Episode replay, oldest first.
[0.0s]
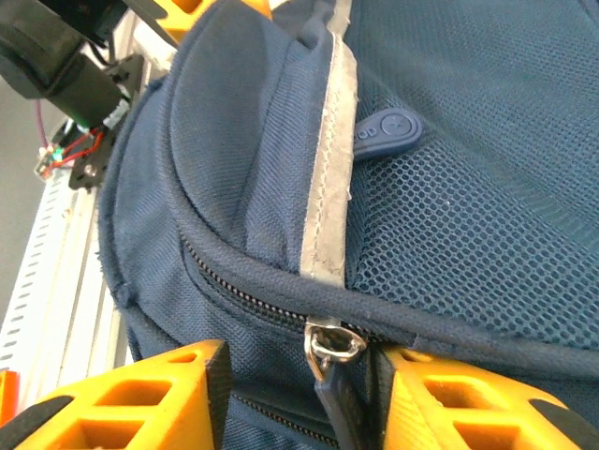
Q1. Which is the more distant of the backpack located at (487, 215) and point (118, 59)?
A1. point (118, 59)

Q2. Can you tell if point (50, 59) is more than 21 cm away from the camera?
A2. yes

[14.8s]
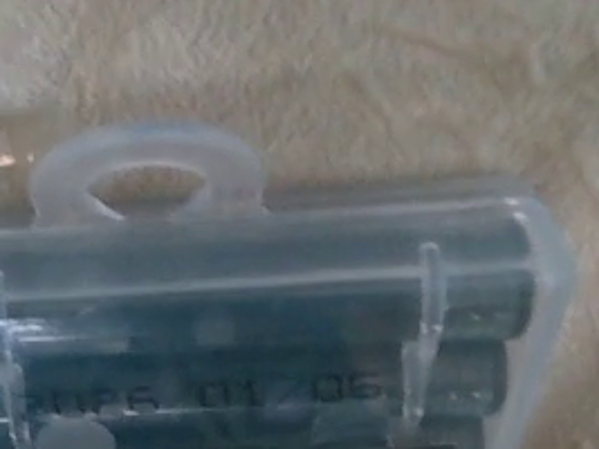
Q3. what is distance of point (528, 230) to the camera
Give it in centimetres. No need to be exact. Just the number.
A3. 6

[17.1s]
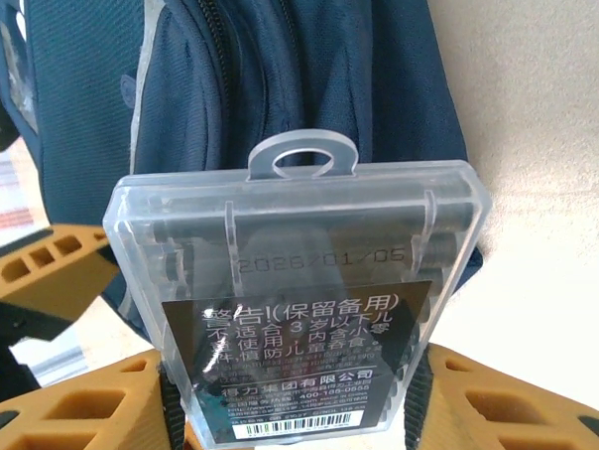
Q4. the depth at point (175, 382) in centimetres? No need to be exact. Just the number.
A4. 8

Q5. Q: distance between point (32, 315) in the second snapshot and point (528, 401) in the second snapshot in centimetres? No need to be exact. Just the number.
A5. 4

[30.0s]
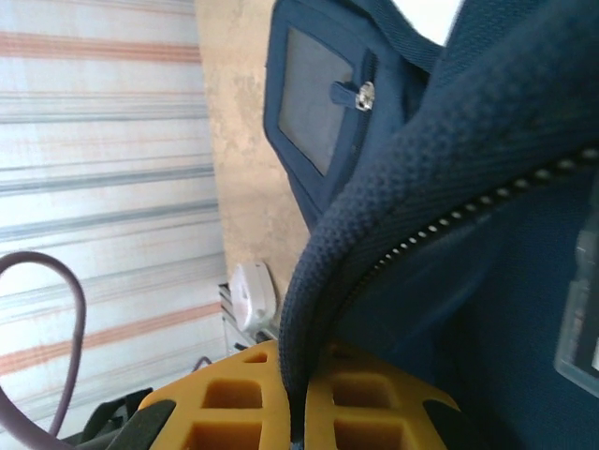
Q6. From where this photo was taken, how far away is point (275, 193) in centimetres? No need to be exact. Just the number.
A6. 49

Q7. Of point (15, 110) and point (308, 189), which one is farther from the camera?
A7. point (15, 110)

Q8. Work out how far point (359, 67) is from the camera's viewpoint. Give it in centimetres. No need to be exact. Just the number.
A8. 20

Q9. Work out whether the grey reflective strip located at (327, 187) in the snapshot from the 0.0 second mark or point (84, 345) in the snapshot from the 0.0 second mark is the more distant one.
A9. point (84, 345) in the snapshot from the 0.0 second mark

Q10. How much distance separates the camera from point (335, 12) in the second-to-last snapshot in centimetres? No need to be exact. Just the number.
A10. 12

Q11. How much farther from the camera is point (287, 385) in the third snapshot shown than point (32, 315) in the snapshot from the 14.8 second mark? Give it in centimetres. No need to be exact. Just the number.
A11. 3

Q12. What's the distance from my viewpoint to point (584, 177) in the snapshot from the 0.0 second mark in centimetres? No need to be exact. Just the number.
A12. 11

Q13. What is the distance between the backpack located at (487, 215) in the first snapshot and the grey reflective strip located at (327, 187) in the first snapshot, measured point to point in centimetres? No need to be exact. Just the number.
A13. 4

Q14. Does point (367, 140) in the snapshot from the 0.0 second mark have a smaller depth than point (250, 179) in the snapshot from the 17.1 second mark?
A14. no

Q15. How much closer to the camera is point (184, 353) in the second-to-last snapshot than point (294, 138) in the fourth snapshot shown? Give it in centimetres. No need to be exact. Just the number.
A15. 21

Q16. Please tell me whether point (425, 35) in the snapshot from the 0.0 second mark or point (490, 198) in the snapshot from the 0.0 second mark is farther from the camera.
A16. point (425, 35) in the snapshot from the 0.0 second mark

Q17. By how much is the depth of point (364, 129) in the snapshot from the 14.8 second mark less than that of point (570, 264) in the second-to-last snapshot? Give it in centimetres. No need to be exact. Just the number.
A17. 8

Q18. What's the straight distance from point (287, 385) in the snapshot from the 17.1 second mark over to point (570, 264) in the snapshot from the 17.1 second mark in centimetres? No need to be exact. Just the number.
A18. 12

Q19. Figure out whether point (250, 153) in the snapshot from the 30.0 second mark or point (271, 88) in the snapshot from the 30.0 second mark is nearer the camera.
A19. point (271, 88) in the snapshot from the 30.0 second mark

